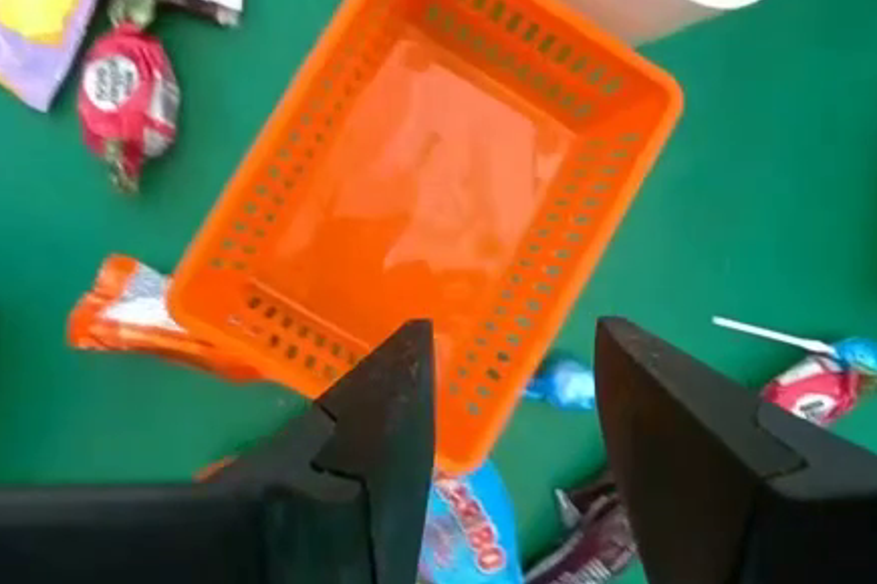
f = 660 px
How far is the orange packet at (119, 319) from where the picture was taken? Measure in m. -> 0.23 meters
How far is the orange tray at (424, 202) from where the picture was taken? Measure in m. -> 0.27 meters
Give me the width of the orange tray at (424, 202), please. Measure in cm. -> 11 centimeters
